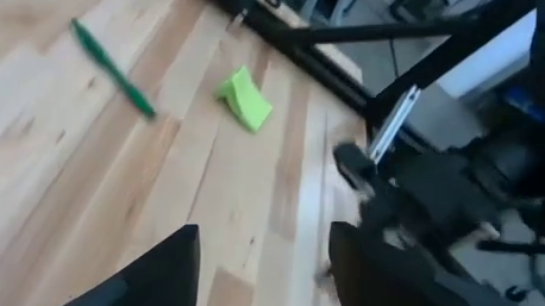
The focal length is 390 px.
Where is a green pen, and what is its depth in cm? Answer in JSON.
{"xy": [111, 68], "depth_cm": 42.1}
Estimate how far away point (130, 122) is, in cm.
40.0
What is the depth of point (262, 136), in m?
0.524
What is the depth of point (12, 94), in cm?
33.9
